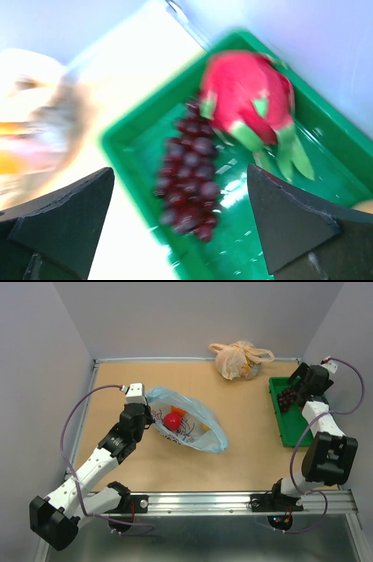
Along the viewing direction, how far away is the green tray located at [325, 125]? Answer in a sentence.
The picture puts the green tray located at [325, 125] at a depth of 10.1 inches.
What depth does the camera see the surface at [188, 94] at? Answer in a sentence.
Seen from the camera, the surface at [188, 94] lies at a depth of 12.8 inches.
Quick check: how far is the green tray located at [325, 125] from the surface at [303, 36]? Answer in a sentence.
The Euclidean distance from the green tray located at [325, 125] to the surface at [303, 36] measures 4.0 inches.
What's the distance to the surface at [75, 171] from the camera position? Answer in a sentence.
From the look of it, the surface at [75, 171] is 14.3 inches from the camera.
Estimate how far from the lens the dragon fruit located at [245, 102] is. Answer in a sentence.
The z-distance from the camera to the dragon fruit located at [245, 102] is 9.2 inches.
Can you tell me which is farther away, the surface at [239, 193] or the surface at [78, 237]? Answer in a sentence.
In this photo, of the surface at [239, 193] and the surface at [78, 237], the more distant one is the surface at [239, 193].
